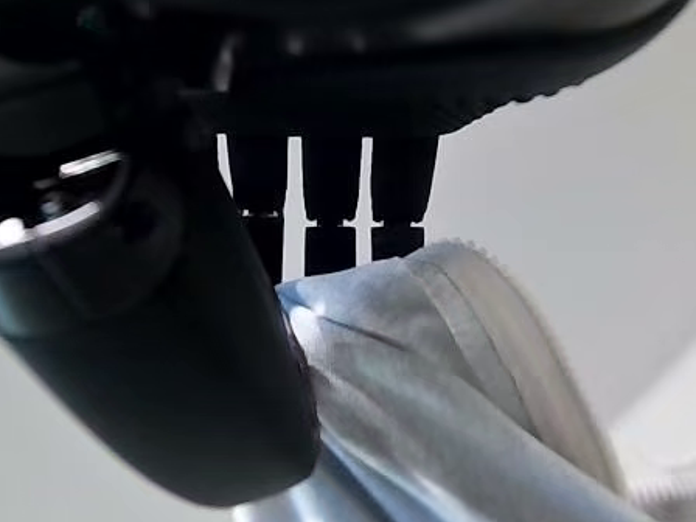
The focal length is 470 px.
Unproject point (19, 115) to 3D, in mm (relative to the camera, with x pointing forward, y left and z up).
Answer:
(54, 40, 18)

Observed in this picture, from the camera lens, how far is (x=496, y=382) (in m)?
0.097

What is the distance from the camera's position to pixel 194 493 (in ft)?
0.266

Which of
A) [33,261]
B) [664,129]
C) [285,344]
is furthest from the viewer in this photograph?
[664,129]

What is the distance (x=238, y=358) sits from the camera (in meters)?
0.071

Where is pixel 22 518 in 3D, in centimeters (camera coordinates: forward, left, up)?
(60.6, 45.4, -36.0)

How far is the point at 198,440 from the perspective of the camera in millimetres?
75

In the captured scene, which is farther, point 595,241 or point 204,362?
point 595,241

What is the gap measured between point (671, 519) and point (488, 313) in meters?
0.082

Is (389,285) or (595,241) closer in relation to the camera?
(389,285)

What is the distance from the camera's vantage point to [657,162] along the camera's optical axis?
518mm

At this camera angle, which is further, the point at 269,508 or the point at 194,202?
the point at 269,508

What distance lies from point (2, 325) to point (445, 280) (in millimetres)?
79

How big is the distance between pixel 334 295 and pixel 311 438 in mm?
30

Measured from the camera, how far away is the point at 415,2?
0.057 meters

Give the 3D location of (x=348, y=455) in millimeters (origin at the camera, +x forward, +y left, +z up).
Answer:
(93, 0, -39)

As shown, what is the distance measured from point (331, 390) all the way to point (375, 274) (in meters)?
0.027

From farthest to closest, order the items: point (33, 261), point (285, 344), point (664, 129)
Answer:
point (664, 129), point (285, 344), point (33, 261)

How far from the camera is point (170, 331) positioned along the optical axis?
64 mm

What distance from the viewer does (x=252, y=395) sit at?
0.246 feet

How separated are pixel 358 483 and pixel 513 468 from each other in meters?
0.029

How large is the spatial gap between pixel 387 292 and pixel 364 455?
3.3 cm

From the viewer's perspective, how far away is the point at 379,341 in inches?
3.86
